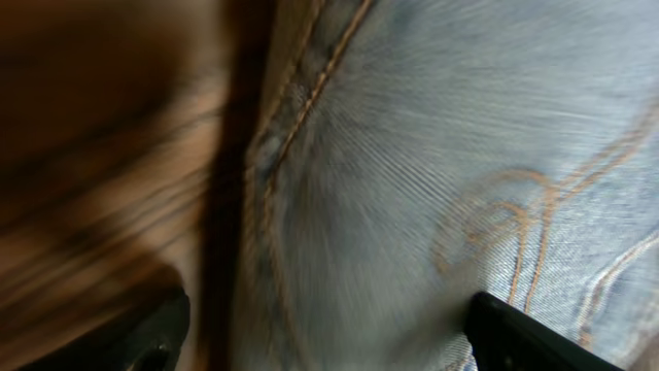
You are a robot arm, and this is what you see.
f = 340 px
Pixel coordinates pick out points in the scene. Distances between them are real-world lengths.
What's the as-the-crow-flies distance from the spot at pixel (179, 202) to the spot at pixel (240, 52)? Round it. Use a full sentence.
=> The segment joining the spot at pixel (179, 202) and the spot at pixel (240, 52) has a length of 4 cm.
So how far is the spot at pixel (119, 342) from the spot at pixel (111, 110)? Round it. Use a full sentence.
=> distance from the spot at pixel (119, 342) to the spot at pixel (111, 110) is roughly 5 cm
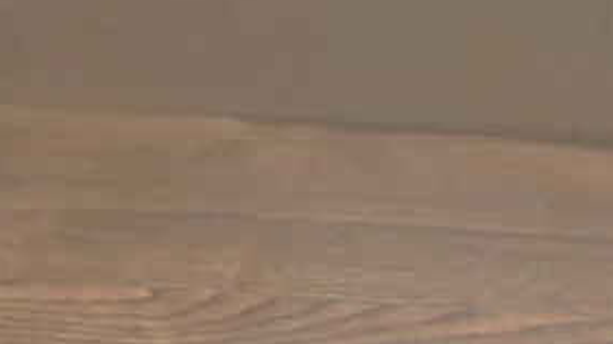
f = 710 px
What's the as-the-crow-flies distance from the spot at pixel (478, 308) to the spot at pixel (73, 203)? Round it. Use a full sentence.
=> The segment joining the spot at pixel (478, 308) and the spot at pixel (73, 203) has a length of 27 cm.
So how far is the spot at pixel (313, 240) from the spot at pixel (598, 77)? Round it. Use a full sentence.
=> distance from the spot at pixel (313, 240) to the spot at pixel (598, 77) is roughly 31 cm
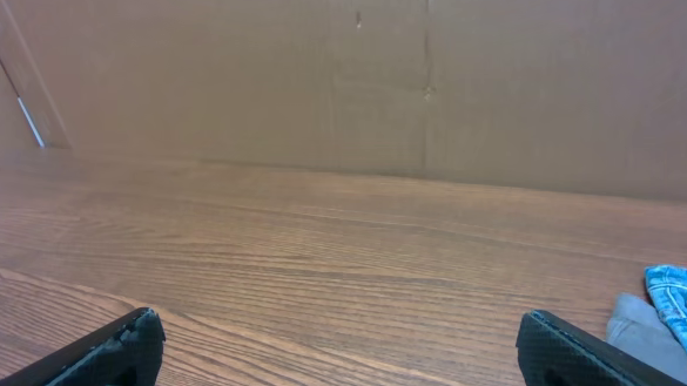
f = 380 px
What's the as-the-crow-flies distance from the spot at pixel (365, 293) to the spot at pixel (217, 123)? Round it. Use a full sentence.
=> The segment joining the spot at pixel (365, 293) and the spot at pixel (217, 123) has a length of 48 cm.
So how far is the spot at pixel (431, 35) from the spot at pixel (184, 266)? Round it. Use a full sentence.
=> distance from the spot at pixel (431, 35) to the spot at pixel (184, 266) is roughly 45 cm
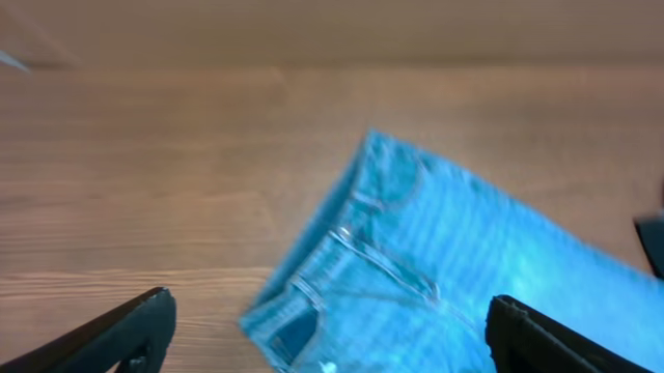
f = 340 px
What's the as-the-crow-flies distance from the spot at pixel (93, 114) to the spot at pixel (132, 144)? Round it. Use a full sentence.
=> The segment joining the spot at pixel (93, 114) and the spot at pixel (132, 144) has a length of 10 cm.
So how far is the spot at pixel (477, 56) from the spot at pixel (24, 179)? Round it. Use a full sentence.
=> distance from the spot at pixel (477, 56) to the spot at pixel (24, 179) is roughly 82 cm
